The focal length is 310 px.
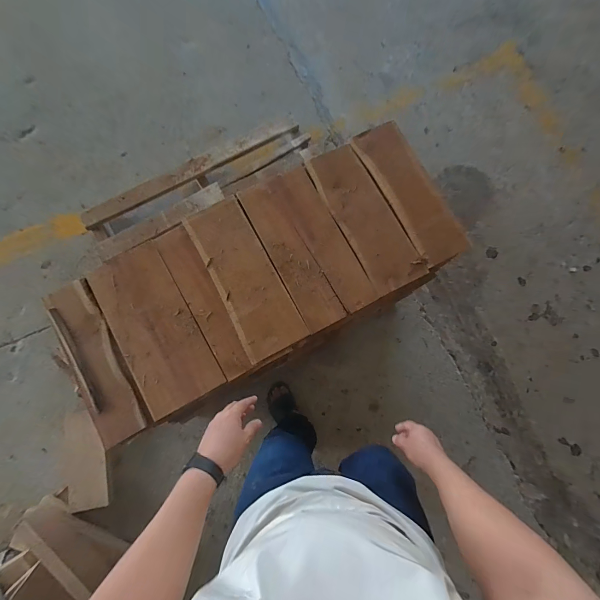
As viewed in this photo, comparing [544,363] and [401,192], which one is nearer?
[401,192]

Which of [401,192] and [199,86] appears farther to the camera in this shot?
[199,86]

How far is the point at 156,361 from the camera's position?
3.066ft

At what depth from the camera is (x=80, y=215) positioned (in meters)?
1.409

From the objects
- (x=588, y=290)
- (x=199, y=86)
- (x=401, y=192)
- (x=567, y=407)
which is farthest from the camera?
(x=199, y=86)

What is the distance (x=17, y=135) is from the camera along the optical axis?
1.538 m

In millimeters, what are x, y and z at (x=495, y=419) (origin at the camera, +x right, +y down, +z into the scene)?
(837, 513, 1347)

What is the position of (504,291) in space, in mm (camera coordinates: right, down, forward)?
(957, -40, 1477)

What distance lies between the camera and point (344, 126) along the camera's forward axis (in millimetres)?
1648

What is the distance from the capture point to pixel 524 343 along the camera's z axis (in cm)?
141.9

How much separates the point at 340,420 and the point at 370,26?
7.154 feet

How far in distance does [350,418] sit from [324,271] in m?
0.699

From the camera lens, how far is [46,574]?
1.104m

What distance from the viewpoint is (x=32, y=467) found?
1297 mm

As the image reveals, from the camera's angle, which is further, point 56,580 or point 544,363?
point 544,363

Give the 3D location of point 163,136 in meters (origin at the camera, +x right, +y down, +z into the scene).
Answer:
(-0.681, -0.812, 1.571)

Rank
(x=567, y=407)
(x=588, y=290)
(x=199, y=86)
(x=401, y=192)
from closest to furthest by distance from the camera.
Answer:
(x=401, y=192)
(x=567, y=407)
(x=588, y=290)
(x=199, y=86)

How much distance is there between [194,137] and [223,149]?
0.280 metres

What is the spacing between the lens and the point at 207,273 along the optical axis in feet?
3.159

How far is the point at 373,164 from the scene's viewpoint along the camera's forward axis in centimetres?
105.6

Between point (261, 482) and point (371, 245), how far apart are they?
709 mm

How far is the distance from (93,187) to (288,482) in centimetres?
167.2

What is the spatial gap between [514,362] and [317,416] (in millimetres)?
914
